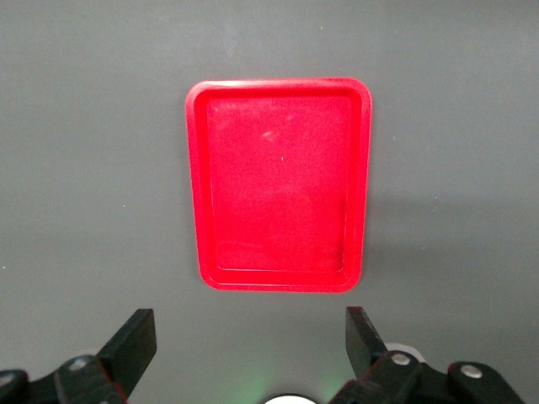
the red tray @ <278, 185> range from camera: 20.5 inches
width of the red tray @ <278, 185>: 10.7 inches
